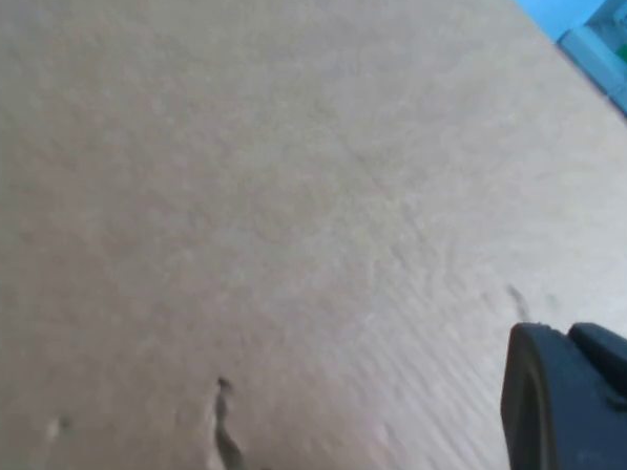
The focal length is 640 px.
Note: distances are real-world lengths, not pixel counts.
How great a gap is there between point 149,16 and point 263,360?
93 millimetres

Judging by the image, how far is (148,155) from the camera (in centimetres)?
14.0

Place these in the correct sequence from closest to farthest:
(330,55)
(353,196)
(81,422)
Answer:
(81,422) → (353,196) → (330,55)

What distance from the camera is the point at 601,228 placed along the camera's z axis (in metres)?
0.21

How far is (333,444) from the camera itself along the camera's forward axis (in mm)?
124

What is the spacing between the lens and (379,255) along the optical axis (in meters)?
0.16

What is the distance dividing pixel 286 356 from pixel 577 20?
1.23 metres

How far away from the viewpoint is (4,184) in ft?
0.40

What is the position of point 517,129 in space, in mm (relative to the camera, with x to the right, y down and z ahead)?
(70, -37, 221)

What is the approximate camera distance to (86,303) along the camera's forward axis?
116mm

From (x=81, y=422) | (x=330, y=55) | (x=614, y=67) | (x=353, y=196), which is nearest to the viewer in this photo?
(x=81, y=422)

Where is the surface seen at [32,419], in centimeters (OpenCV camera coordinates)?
(-4.4, 2.9, 10.2)

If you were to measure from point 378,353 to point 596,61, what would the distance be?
1.20 meters

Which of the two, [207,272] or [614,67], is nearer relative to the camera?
[207,272]

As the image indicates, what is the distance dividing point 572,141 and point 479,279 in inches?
3.70

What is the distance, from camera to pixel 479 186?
0.19 meters

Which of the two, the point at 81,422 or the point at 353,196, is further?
the point at 353,196

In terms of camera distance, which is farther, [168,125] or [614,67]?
[614,67]

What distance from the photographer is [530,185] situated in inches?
8.13

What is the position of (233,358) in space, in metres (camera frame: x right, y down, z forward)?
(-0.015, 0.024, 0.124)

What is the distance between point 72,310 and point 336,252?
61 millimetres

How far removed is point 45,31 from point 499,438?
5.41 inches

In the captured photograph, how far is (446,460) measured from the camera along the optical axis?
0.446ft
